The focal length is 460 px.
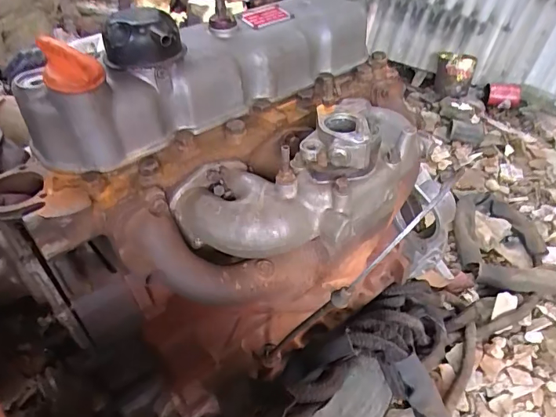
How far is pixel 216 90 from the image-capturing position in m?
0.497

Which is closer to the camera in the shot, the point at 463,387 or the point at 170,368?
the point at 170,368

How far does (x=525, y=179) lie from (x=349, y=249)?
122.7cm

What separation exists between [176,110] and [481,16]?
5.423ft

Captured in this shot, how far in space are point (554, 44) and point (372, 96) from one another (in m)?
1.529

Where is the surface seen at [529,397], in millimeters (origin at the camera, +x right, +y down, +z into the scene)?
(508, 382, 899)

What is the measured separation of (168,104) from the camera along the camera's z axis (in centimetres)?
48.5

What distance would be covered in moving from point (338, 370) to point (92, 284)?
0.391 metres

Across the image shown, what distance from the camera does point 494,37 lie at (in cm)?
176.4

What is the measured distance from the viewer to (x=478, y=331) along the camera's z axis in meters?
0.987

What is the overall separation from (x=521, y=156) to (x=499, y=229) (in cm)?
46.2

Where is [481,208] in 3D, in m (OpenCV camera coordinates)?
(0.595, -0.001, 1.306)

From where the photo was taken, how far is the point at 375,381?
769 millimetres

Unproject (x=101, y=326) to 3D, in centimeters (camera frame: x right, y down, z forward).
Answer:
(-18.2, 12.2, 47.9)

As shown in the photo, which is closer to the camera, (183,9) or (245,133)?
(245,133)

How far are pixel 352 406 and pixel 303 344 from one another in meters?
0.128

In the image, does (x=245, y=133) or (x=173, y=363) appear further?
(x=173, y=363)

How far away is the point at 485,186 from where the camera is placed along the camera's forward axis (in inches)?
56.41

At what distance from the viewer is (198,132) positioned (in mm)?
511

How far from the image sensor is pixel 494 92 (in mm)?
1778

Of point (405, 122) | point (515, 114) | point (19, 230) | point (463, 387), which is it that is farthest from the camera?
point (515, 114)

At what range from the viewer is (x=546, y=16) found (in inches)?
65.80

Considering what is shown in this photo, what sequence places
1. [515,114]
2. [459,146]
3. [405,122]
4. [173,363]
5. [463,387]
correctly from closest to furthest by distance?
[405,122] → [173,363] → [463,387] → [459,146] → [515,114]
